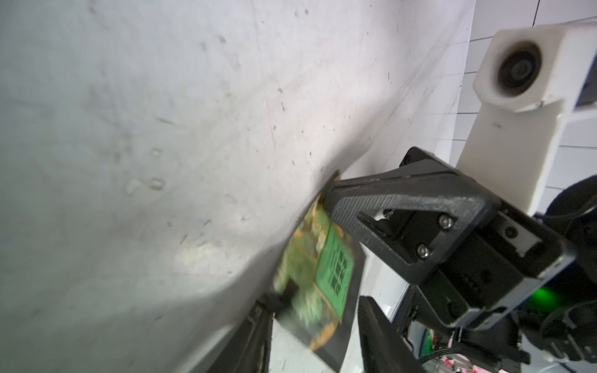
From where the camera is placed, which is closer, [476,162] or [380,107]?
[476,162]

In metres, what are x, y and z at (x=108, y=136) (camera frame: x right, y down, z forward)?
(-0.043, -0.010, 0.045)

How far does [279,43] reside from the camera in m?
0.07

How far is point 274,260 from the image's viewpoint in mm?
92

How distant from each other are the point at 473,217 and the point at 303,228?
0.260ft

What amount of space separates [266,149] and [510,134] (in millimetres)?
112

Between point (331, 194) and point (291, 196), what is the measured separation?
0.074ft

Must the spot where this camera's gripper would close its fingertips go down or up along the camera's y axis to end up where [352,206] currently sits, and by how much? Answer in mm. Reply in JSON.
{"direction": "up", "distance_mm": 42}

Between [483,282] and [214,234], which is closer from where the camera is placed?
[214,234]

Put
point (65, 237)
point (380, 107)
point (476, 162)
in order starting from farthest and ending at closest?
point (380, 107), point (476, 162), point (65, 237)

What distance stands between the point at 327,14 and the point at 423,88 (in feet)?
0.54

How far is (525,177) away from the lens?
0.10m

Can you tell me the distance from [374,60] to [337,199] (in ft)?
0.26

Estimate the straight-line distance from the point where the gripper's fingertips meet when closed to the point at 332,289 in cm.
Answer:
2.1

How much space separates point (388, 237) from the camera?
119mm

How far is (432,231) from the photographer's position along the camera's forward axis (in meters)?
0.11

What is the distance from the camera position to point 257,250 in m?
0.08

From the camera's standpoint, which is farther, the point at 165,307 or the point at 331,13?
the point at 331,13

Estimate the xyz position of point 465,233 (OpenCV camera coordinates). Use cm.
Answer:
(7.7, 2.1, 10.4)

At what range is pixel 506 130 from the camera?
3.87 inches

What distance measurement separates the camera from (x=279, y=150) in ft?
0.27

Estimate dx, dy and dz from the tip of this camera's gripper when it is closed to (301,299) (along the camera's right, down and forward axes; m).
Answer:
(-0.003, -0.001, 0.004)

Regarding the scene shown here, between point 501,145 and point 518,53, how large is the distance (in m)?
0.04

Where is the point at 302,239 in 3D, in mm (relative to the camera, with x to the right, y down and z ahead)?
(-3, 24, 101)

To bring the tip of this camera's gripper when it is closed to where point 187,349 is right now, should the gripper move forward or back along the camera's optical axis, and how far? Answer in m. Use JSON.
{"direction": "back", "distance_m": 0.027}

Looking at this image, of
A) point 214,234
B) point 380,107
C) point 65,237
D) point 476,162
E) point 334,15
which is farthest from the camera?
point 380,107

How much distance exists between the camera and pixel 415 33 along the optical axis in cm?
16.3
